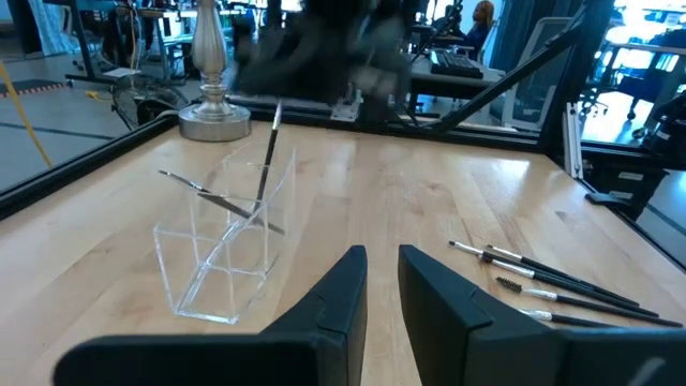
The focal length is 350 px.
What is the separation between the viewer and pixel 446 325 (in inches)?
2.63

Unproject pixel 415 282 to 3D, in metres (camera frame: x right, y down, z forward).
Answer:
(0.017, 0.021, 0.085)

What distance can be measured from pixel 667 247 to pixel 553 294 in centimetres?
21.8

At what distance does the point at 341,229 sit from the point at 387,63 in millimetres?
195

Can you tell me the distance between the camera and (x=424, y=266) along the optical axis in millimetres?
87

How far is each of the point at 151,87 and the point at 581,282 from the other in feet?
11.570

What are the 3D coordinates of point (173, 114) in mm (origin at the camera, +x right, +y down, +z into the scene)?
(-316, -153, 634)

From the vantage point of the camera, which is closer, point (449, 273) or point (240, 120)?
point (449, 273)

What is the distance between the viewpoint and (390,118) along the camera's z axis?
2.345 ft

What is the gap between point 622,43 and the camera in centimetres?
313.7

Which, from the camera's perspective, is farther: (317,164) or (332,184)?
(317,164)

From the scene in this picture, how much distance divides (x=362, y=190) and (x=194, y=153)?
0.892ft

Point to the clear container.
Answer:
(220,263)

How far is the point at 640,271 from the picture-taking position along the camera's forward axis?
371 mm

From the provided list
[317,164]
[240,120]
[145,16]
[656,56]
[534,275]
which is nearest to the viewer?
[534,275]

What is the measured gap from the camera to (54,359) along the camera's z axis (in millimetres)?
229

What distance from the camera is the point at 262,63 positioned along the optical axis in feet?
0.871

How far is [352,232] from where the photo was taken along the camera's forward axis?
1.290 feet
